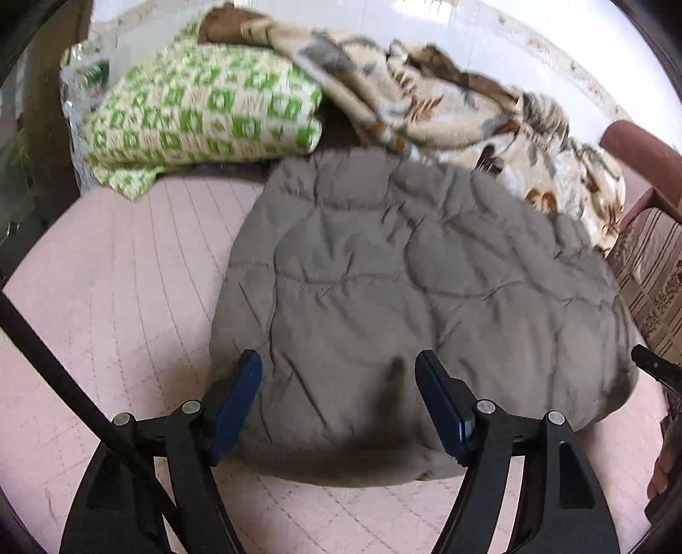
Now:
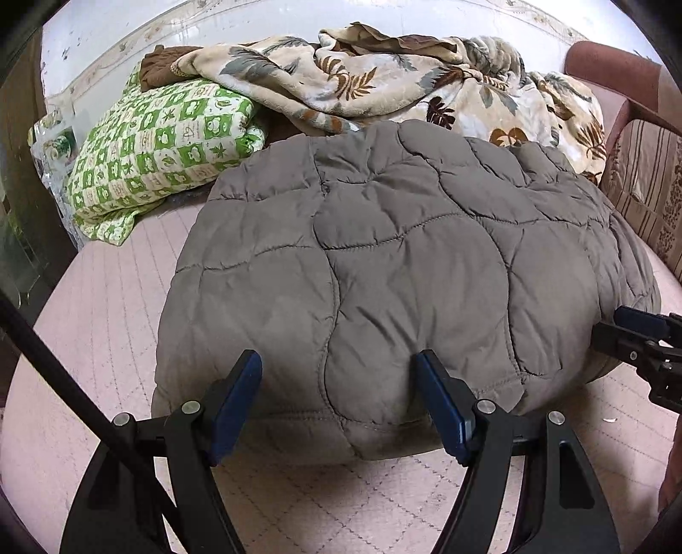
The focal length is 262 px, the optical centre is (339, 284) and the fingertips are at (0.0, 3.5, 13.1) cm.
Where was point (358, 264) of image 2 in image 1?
[454, 313]
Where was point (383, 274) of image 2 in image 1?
[476, 328]
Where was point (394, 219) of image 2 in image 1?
[482, 276]
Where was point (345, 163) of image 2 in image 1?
[423, 196]
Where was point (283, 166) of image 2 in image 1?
[362, 179]
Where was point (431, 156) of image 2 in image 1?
[499, 215]
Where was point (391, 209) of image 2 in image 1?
[479, 265]
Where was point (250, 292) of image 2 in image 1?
[349, 319]
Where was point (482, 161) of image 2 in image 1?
[531, 227]
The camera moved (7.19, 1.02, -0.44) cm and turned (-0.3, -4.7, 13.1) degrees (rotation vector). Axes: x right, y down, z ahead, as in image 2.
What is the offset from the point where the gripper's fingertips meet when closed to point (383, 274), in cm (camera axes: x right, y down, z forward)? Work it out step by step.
Match in image 1: (476, 328)
Lens distortion: too large to triangulate
Depth by eye ≈ 13.6 cm
Right of the camera = (x − centre x) × depth ÷ focal length = (383 − 339) × 13.6 ÷ 262 = 2.3 cm
Down from the camera = (y − centre y) × depth ÷ focal length = (274 − 284) × 13.6 ÷ 262 = -0.5 cm
From the fingertips = (right, down, depth) − fingertips = (2.3, -0.5, 13.6) − (0.0, 3.5, 13.1) = (2.3, -4.0, 0.5) cm
Would the fingertips close on that exact spot? no
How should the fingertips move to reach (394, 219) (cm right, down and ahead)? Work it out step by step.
Match in image 1: (482, 276)
Lens distortion: too large to triangulate
Depth by eye ≈ 15.3 cm
Right of the camera = (x − centre x) × depth ÷ focal length = (394 − 339) × 15.3 ÷ 262 = 3.2 cm
Down from the camera = (y − centre y) × depth ÷ focal length = (219 − 284) × 15.3 ÷ 262 = -3.8 cm
From the fingertips = (right, down, depth) − fingertips = (3.2, -3.8, 15.3) − (0.0, 3.5, 13.1) = (3.2, -7.3, 2.2) cm
Would the fingertips close on that exact spot? no
